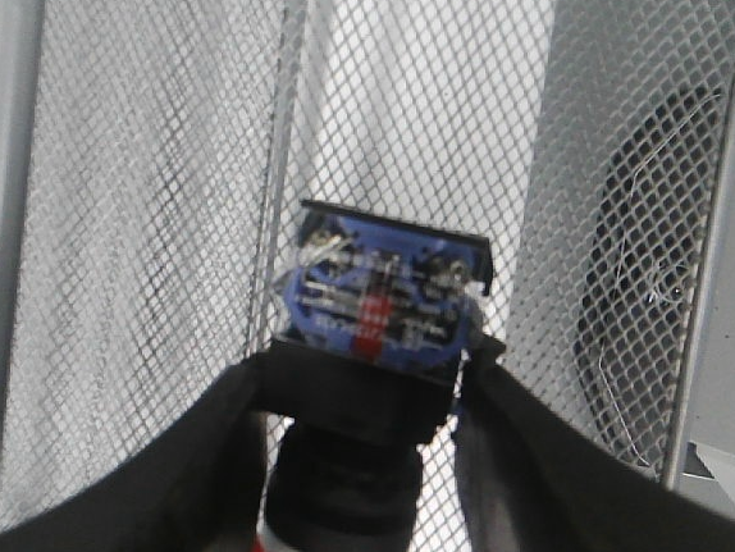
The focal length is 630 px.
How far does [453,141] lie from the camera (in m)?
0.248

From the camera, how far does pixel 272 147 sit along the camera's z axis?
0.249 m

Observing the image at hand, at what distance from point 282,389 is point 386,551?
3.2 cm

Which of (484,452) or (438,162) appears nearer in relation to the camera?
(484,452)

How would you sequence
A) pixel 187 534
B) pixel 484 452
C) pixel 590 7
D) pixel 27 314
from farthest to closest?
pixel 27 314
pixel 590 7
pixel 484 452
pixel 187 534

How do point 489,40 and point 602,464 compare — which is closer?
point 602,464

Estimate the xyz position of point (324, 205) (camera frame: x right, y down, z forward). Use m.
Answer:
(-0.008, -0.013, 0.112)

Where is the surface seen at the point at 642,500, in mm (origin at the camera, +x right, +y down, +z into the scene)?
(30, 25, 71)

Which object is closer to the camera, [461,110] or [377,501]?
[377,501]

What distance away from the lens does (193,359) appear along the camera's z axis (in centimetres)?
25.5

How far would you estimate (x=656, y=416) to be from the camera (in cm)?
17.1

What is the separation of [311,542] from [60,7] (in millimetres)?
224

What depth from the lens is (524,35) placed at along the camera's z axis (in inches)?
9.56

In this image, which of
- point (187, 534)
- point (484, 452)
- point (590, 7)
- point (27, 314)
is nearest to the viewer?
point (187, 534)

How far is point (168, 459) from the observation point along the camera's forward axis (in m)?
0.083

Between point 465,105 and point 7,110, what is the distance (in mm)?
185

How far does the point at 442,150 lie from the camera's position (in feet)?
0.815

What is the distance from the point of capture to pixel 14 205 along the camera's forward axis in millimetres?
94

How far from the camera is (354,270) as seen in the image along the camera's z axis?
110mm

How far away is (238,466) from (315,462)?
0.016 metres

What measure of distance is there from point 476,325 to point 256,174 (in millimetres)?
158

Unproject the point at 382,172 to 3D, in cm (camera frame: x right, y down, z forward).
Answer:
(0.6, -4.2, 25.0)

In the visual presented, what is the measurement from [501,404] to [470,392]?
0.045 feet
